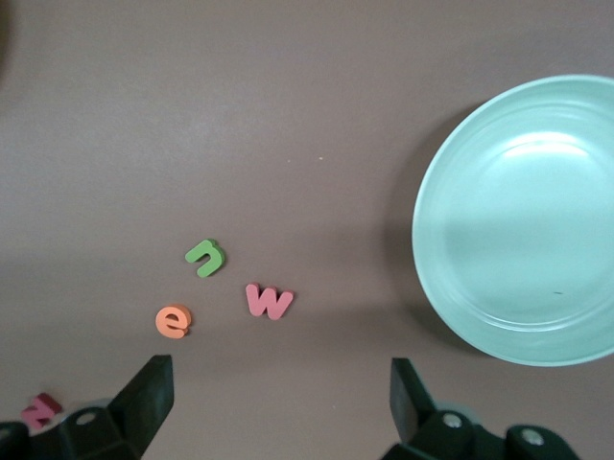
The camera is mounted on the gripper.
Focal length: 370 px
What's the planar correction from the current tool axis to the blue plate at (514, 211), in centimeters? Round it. Right: 16 cm, up: 6 cm.
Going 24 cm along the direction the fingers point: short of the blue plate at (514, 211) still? No.
